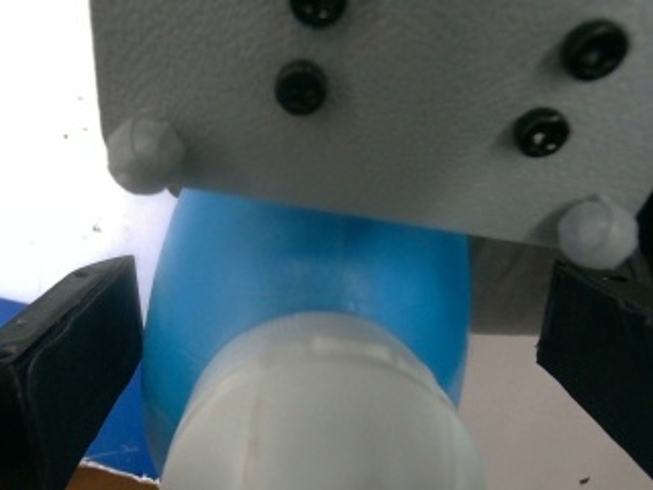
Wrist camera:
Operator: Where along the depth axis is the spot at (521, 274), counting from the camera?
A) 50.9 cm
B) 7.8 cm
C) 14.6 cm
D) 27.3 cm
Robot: A
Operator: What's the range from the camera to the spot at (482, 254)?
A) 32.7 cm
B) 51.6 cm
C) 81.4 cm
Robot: B
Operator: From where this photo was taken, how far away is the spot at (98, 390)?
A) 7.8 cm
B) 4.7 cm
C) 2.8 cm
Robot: A
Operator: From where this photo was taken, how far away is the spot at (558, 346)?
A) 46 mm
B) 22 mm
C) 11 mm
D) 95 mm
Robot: D
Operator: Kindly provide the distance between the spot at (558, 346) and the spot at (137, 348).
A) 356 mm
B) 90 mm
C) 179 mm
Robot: B
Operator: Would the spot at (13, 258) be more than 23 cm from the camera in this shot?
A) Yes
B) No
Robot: A
